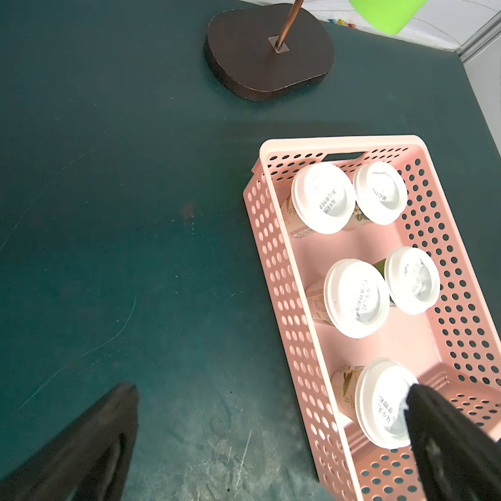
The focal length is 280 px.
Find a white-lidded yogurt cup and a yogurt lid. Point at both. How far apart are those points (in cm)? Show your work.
White-lidded yogurt cup: pixel (348, 298), depth: about 27.5 cm
Yogurt lid: pixel (382, 193), depth: about 32.8 cm
Difference in the image plane: about 11.7 cm
Depth difference = 32.8 - 27.5 = 5.3 cm
Total distance = sqrt(difference in the image plane^2 + depth difference^2) = sqrt(11.7^2 + 5.3^2) = 12.8 cm
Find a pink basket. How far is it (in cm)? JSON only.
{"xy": [446, 343], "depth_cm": 39.0}
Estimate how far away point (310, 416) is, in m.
0.281
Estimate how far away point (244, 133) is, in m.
0.357
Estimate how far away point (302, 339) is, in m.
0.267
